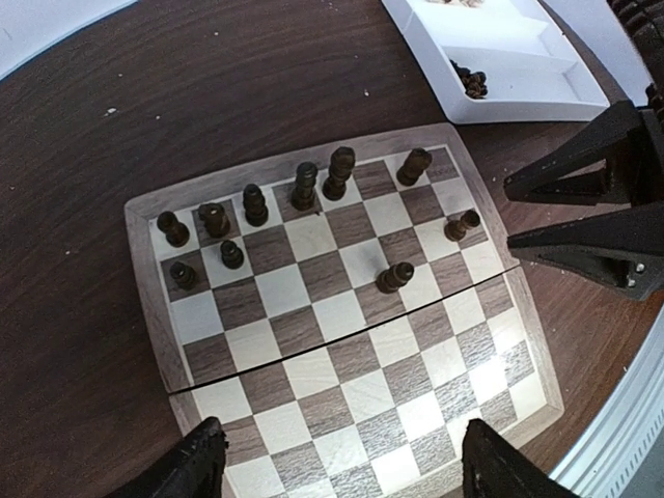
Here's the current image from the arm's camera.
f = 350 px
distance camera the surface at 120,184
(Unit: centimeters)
25.1cm.

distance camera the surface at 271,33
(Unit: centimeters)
31.8cm.

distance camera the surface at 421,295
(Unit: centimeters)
24.8cm.

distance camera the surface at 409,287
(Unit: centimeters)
24.7cm.

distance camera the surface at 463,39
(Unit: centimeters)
36.5cm.

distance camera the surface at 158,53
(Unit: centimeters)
28.9cm.

